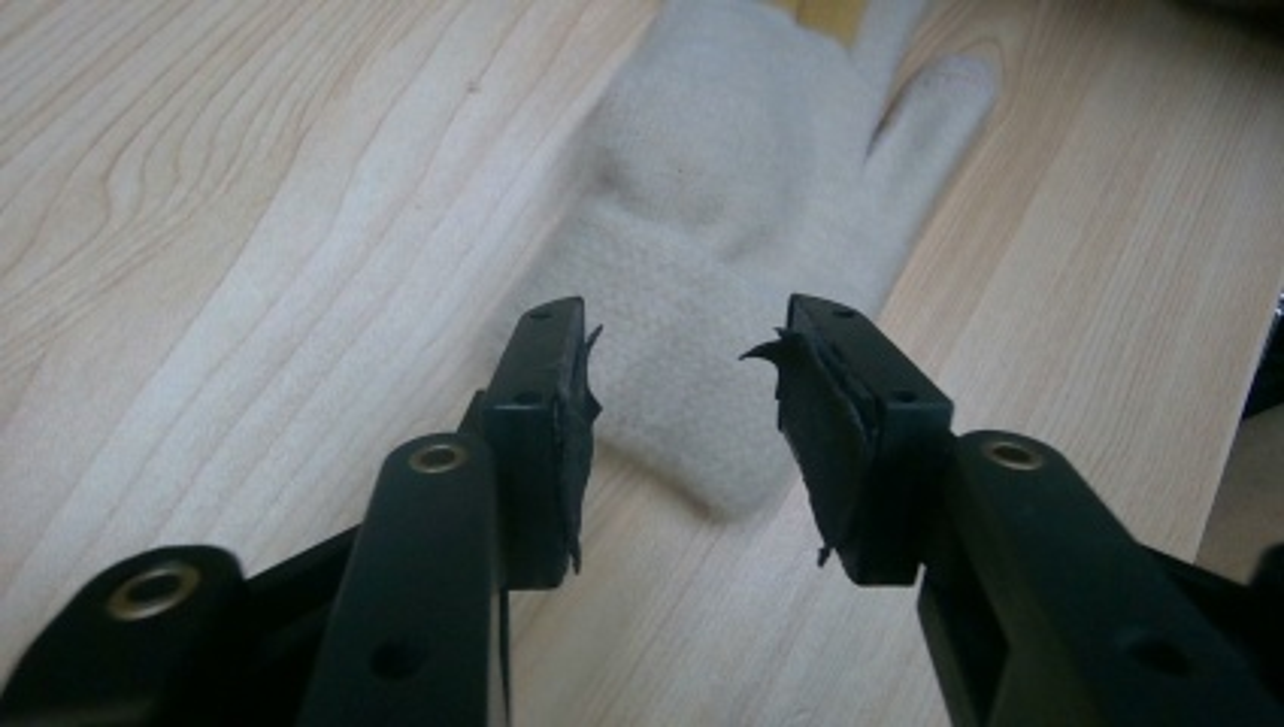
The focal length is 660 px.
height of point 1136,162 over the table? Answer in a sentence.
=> Its height is 0 mm.
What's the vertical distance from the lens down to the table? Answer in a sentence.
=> It's 158 mm up.
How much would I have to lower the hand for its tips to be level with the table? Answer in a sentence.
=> The drop is 54 mm.
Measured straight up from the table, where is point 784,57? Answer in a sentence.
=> It's 17 mm up.
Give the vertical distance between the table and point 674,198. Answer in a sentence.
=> Its height is 17 mm.
